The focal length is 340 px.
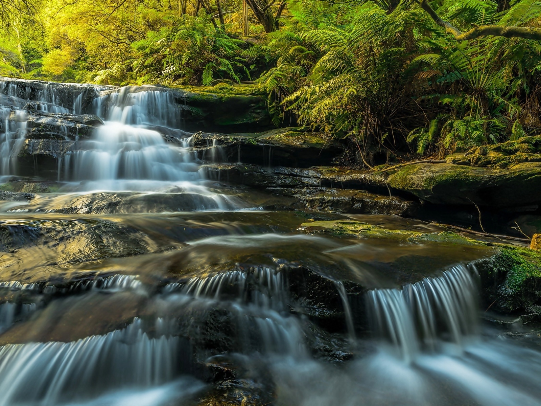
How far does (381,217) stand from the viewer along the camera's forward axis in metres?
5.32

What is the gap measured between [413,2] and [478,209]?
449 cm

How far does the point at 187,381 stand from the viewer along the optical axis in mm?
2062

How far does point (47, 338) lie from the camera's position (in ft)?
6.79

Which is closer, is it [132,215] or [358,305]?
[358,305]

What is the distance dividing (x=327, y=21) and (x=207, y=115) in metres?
4.14

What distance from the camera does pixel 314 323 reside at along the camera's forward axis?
8.07ft

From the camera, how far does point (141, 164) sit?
6675 millimetres

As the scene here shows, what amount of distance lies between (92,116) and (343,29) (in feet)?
19.8

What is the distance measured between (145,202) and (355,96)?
456 centimetres

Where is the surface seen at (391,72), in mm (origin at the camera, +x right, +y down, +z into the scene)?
(2325, -2519, 6500)

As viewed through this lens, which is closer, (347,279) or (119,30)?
(347,279)

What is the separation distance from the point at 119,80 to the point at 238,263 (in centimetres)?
1184

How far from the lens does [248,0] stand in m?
11.8

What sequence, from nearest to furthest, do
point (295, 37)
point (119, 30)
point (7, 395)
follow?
point (7, 395) < point (295, 37) < point (119, 30)

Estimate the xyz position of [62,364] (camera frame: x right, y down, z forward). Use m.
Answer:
(-1.25, 0.97, 2.01)

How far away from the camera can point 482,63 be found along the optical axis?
6140mm

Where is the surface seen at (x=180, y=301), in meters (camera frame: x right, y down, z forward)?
(-0.63, 0.68, 2.33)

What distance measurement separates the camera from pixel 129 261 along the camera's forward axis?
2762 mm

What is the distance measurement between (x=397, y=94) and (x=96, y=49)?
508 inches

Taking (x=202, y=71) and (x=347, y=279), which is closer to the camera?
(x=347, y=279)

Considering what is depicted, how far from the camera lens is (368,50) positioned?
6.49 metres

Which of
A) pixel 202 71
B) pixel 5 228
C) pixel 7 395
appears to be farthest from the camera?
pixel 202 71
